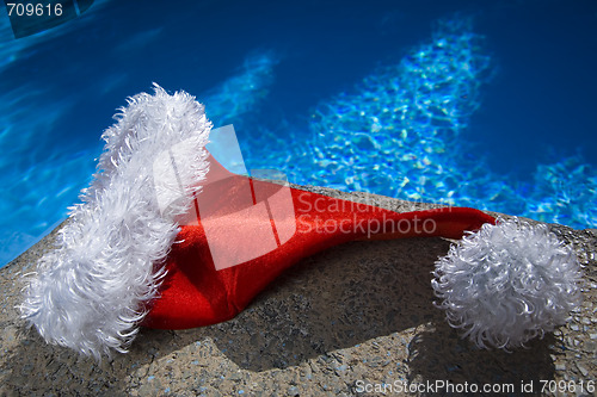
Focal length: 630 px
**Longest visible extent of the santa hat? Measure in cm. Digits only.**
38.0

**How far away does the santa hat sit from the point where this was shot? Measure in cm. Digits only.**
48.4

